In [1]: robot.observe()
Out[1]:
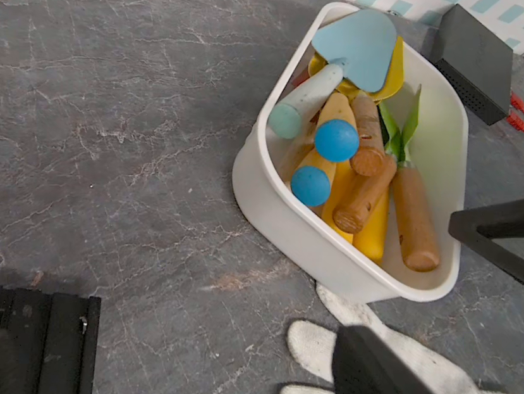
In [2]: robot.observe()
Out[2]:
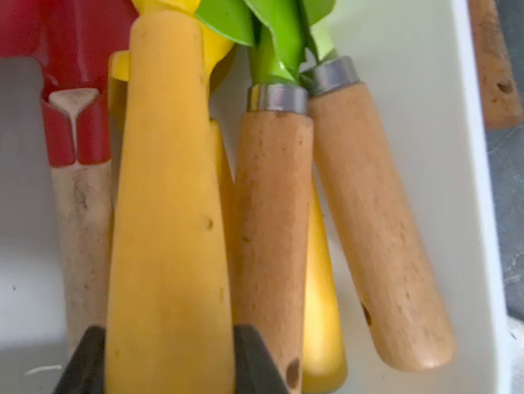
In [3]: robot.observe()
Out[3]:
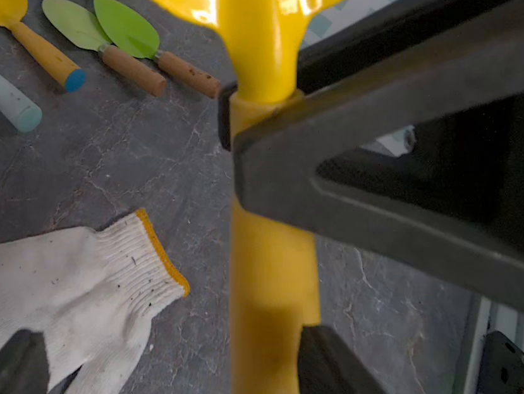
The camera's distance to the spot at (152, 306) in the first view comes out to 268 mm.
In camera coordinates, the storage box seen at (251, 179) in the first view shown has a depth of 297 mm.
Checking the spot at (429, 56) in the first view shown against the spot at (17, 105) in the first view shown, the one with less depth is the spot at (17, 105) in the first view shown.
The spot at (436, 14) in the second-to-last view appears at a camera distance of 137 mm.
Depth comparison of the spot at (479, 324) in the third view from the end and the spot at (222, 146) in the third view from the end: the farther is the spot at (479, 324) in the third view from the end.
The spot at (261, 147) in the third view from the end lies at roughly 283 mm from the camera.
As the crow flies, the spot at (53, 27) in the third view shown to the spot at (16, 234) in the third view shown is 252 mm.
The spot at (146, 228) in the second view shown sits 79 mm from the camera.
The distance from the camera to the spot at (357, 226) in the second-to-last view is 141 mm.
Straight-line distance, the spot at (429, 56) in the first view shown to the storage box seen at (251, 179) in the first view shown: 403 mm.
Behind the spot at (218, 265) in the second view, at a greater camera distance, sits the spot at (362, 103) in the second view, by 53 mm.
